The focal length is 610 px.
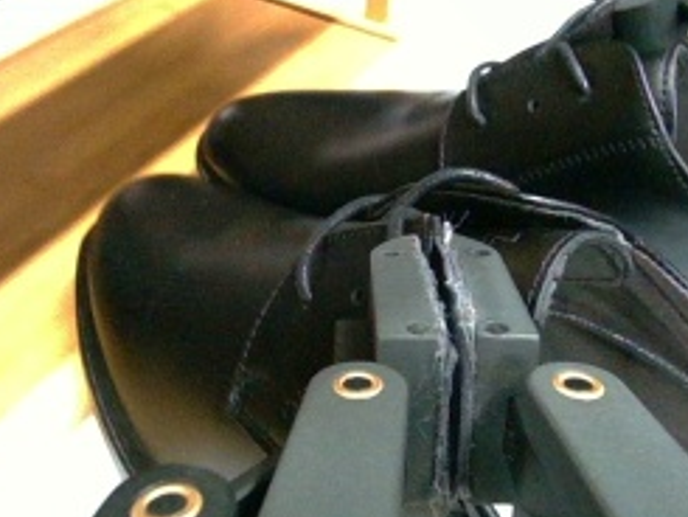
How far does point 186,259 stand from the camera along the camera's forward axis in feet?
0.661

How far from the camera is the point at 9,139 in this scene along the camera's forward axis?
0.327 m

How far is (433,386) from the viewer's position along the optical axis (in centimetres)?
8.0

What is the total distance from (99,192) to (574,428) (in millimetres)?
285

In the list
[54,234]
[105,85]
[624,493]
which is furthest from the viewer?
[105,85]

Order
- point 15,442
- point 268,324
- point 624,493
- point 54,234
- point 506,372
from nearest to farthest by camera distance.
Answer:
point 624,493 < point 506,372 < point 268,324 < point 15,442 < point 54,234

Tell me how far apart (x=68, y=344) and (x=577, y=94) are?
210 millimetres

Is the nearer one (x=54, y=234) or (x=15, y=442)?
(x=15, y=442)

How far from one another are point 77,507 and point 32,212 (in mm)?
147

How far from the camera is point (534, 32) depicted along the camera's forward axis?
41.4 centimetres

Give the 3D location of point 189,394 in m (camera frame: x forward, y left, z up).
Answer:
(0.176, 0.043, -0.038)

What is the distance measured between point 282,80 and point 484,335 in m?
0.316

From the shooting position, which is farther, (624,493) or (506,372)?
(506,372)

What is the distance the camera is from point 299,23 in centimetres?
40.9

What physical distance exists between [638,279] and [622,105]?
0.054 metres

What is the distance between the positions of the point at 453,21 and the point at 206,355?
33.1 cm

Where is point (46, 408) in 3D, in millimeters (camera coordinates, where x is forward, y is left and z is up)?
(230, 109, -55)

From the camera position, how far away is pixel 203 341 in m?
0.178

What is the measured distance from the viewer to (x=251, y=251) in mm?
190

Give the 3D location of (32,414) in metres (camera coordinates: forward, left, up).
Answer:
(0.229, 0.113, -0.057)

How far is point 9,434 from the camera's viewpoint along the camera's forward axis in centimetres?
22.4

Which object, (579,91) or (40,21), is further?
(40,21)

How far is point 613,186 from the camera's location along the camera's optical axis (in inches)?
6.78
